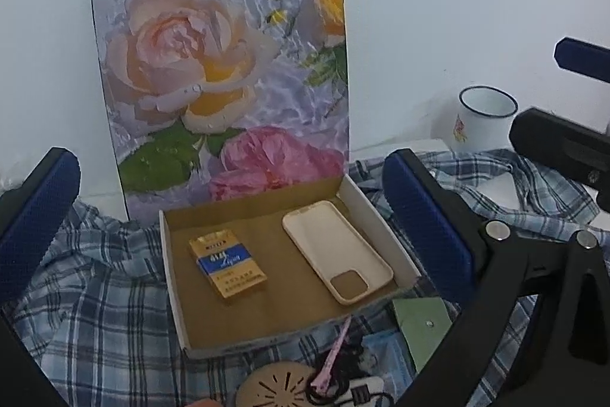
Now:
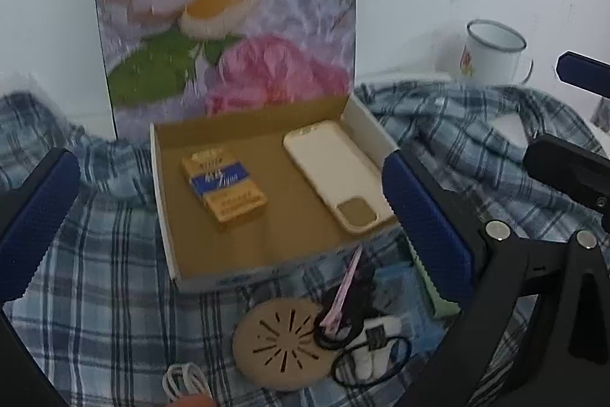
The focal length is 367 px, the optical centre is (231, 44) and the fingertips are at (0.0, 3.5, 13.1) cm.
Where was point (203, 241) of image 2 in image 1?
[209, 314]
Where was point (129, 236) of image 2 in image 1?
[143, 308]
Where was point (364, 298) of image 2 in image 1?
[352, 361]
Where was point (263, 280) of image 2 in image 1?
[262, 347]
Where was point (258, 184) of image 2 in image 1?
[259, 263]
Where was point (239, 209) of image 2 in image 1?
[241, 286]
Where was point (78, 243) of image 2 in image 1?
[97, 316]
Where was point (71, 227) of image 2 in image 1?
[91, 302]
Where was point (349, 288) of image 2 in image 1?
[338, 352]
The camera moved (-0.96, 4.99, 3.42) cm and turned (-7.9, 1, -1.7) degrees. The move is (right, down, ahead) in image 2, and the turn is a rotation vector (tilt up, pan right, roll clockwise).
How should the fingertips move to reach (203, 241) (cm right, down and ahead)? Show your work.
In image 1: (209, 314)
Lens distortion: too large to triangulate
Estimated depth ≈ 29.6 cm
Right of the camera ≈ -2.5 cm
Down from the camera ≈ 17.8 cm
Offset = (right, down, depth) − fingertips = (-2.5, 17.8, 29.6) − (0.0, 3.5, 13.1) = (-2.5, 14.3, 16.5) cm
Between the fingers? no
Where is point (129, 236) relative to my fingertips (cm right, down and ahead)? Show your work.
In image 1: (143, 308)
Lens distortion: too large to triangulate
Estimated depth ≈ 30.1 cm
Right of the camera ≈ -9.6 cm
Down from the camera ≈ 17.9 cm
Offset = (right, down, depth) − fingertips = (-9.6, 17.9, 30.1) − (0.0, 3.5, 13.1) = (-9.6, 14.4, 17.0) cm
Between the fingers? no
